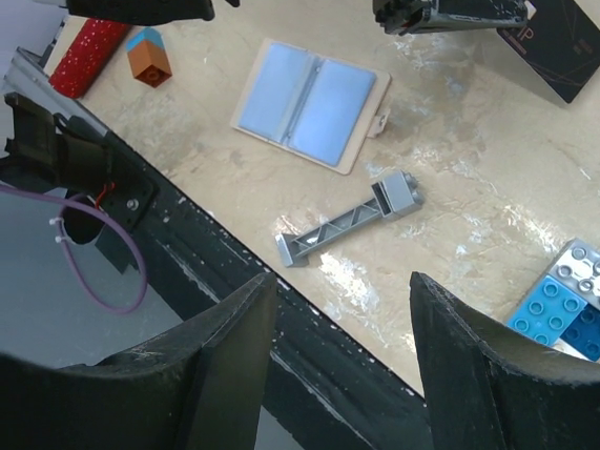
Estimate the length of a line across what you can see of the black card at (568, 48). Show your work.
Real span ~ 6.9 cm
Opposite edges: (529, 8), (592, 72)
Apparent span = sqrt((592 - 529)**2 + (72 - 8)**2) = 90 px
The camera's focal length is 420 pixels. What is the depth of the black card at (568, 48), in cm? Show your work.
Depth = focal length * real span / apparent span = 420 * 6.9 / 90 = 32.2 cm
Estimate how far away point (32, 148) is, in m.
0.406
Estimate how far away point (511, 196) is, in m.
0.340
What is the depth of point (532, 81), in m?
0.340
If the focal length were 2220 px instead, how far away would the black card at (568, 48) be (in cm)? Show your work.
Depth = focal length * real span / apparent span = 2220 * 6.9 / 90 = 170.2 cm
